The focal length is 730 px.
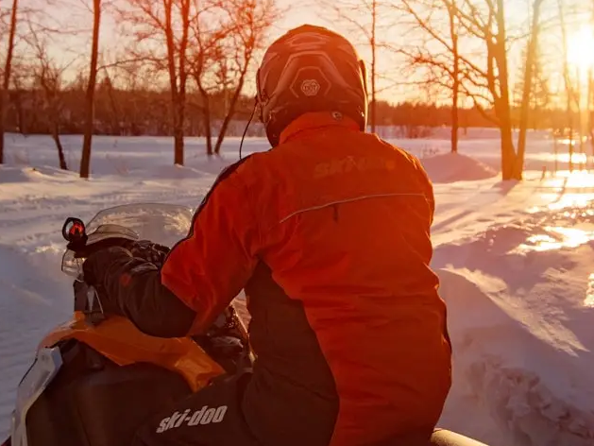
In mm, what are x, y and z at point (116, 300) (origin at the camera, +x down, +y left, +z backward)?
(214, 519, -2138)

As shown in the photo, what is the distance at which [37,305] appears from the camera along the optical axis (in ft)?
19.7

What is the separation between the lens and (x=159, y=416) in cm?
206

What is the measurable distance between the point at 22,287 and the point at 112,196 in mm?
6537

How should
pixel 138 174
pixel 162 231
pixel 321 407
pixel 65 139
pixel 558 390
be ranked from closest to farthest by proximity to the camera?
pixel 321 407, pixel 162 231, pixel 558 390, pixel 138 174, pixel 65 139

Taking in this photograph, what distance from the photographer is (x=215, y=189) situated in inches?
73.1

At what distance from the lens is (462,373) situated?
4343 millimetres

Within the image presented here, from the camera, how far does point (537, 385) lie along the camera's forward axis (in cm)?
394

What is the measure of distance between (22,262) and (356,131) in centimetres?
578

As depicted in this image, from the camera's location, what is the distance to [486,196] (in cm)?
1237

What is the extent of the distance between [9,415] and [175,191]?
10877 mm

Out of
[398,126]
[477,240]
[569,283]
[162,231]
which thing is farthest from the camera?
[398,126]

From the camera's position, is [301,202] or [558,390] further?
[558,390]

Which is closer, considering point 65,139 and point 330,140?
point 330,140

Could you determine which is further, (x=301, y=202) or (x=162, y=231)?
(x=162, y=231)

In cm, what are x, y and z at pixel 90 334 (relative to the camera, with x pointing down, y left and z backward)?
(35, 67, -242)

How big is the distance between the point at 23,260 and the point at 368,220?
5.94 meters

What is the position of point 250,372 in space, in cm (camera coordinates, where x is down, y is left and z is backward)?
(38, 12, -194)

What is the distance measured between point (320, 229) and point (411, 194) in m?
0.28

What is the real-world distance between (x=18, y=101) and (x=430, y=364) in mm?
50596

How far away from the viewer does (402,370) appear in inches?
69.8

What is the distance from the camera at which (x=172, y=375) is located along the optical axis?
2.38 meters

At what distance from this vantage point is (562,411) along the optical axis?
3.78 m
